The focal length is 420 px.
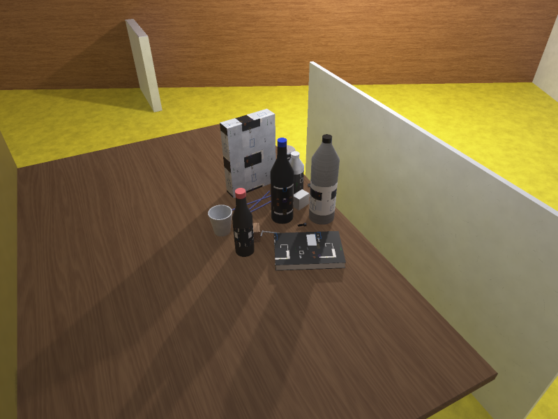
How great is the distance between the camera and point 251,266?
1275mm

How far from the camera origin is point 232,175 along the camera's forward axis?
1.49 m

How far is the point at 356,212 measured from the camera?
6.761ft

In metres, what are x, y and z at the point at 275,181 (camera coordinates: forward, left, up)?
(1.331, 0.012, 0.087)

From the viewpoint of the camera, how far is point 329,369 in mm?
1005

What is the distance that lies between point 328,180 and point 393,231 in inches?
24.93

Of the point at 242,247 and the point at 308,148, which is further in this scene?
the point at 308,148

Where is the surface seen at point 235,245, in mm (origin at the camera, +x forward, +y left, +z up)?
(1298, 135, -111)

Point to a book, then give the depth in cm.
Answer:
(308,251), 129.1 cm

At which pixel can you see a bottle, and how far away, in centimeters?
(243,225), 122.8 centimeters

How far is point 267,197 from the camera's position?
5.066 ft

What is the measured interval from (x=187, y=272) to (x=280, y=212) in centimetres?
36.0

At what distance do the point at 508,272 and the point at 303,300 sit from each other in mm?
668

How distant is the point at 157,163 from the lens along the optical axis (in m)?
1.74

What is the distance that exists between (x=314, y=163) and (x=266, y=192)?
0.33 meters

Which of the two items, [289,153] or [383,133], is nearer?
[289,153]

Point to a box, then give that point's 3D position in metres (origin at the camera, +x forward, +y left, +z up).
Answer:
(248, 150), at (1.470, 0.106, 0.206)

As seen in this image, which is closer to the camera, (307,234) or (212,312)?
(212,312)

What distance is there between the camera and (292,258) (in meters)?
1.27

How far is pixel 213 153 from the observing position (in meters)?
1.80
